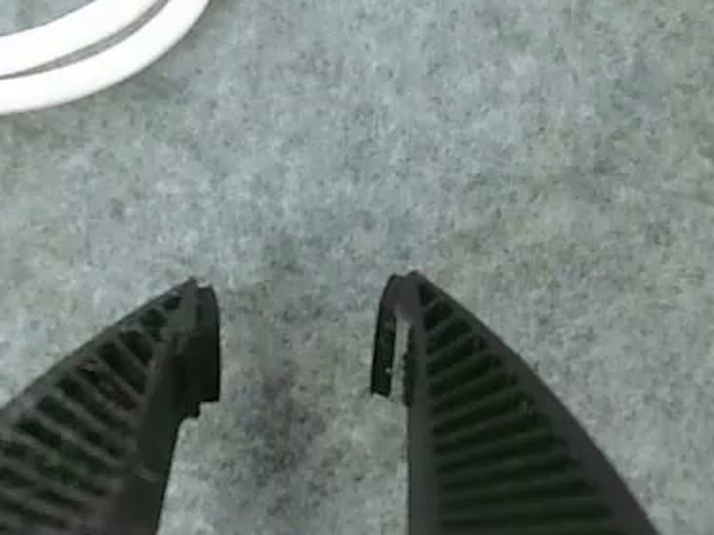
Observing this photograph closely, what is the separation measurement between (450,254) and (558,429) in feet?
0.157

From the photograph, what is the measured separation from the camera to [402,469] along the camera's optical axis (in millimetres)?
144

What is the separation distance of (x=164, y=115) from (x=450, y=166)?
4.8cm

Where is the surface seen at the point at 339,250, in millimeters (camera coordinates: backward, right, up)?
(-142, -3, 3)

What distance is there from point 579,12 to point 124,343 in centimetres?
9.4

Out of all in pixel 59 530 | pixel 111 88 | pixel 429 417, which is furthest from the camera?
pixel 111 88

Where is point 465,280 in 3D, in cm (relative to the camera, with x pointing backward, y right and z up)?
(-14.6, 1.8, -0.2)

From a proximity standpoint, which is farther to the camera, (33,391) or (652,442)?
(652,442)

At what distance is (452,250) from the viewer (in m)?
0.145

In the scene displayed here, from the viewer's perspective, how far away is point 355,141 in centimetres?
14.2

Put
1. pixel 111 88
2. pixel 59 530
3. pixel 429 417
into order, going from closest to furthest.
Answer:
pixel 59 530
pixel 429 417
pixel 111 88

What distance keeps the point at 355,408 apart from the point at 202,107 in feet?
0.179

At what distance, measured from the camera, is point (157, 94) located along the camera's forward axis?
135 millimetres

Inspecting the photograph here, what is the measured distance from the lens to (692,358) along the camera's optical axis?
0.154 meters

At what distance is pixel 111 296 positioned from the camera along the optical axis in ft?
0.442

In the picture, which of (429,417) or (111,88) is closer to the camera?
(429,417)

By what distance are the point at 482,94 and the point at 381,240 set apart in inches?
1.19

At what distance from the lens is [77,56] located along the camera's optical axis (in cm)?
12.8

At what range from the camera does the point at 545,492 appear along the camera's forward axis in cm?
9.4

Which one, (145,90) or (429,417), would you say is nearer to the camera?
(429,417)

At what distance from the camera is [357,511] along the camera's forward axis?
143mm

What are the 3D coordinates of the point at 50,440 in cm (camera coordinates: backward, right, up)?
(-9.5, -3.4, -1.9)

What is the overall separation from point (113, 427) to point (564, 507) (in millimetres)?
50
